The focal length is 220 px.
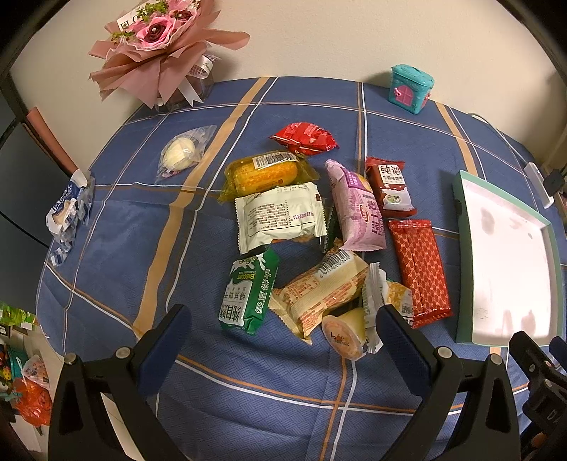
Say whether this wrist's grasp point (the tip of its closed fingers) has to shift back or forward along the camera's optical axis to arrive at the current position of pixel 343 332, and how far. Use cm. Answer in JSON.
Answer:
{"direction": "forward", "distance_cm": 1.9}

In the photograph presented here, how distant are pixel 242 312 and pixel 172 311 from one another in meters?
0.08

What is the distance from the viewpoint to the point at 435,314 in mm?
167

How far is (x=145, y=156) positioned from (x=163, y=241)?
8.55 inches

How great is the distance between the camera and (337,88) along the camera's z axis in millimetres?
361

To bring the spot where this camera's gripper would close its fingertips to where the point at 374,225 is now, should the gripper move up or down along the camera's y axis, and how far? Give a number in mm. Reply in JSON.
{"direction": "up", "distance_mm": 51}

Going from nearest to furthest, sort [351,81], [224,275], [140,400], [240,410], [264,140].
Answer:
1. [140,400]
2. [240,410]
3. [224,275]
4. [264,140]
5. [351,81]

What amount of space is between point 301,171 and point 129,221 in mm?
255

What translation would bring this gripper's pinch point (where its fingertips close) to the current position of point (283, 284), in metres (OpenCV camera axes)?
(0.002, 0.005, 0.077)

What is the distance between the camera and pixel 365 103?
1.076 feet

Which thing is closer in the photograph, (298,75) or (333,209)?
(333,209)

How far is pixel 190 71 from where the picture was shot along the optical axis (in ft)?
0.95

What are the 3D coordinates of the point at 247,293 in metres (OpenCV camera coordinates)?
(-0.027, 0.039, 0.167)

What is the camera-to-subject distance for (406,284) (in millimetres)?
187

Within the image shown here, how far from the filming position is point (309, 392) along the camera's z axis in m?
0.16

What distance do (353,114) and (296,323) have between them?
1.103ft

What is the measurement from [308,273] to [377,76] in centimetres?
47.8

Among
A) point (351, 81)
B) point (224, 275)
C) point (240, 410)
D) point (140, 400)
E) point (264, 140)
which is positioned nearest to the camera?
point (140, 400)

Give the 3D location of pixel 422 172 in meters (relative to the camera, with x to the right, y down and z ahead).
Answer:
(0.198, -0.100, 0.249)

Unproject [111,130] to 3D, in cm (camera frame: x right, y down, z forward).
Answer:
(-48.9, -32.2, 41.3)

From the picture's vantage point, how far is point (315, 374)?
0.17 meters

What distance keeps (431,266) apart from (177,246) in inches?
11.30

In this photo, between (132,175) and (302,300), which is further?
(132,175)

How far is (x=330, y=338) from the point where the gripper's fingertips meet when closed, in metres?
0.07

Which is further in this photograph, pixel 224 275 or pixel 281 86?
pixel 281 86

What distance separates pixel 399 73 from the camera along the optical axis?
26.2 cm

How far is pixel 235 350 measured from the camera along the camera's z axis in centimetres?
18.3
